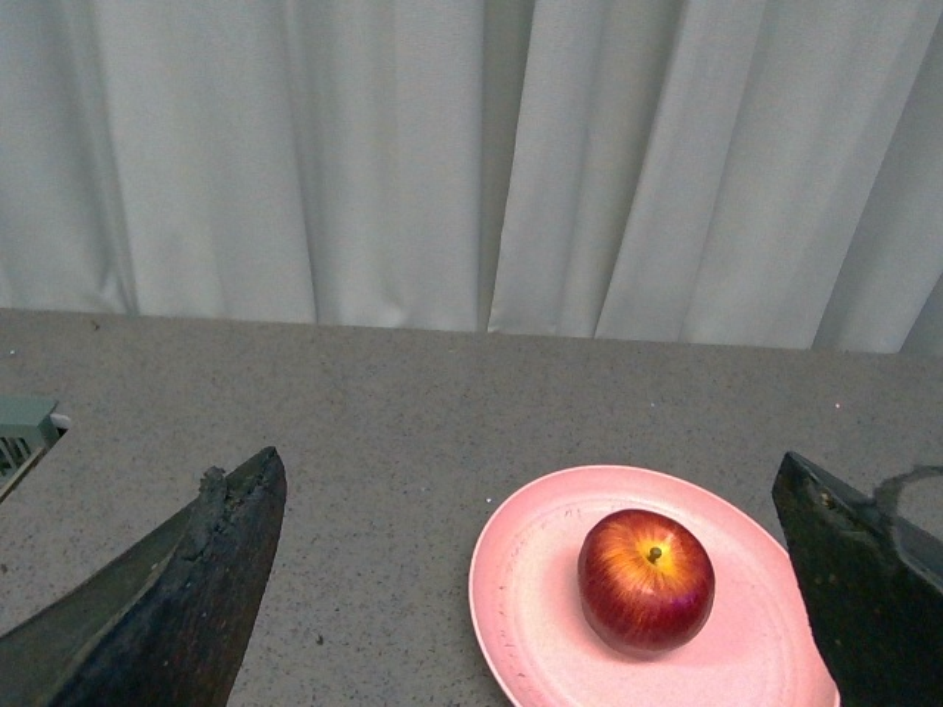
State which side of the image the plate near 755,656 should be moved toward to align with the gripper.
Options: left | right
left

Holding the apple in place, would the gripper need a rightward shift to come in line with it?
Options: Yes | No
Yes

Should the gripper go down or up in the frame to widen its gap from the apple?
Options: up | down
up

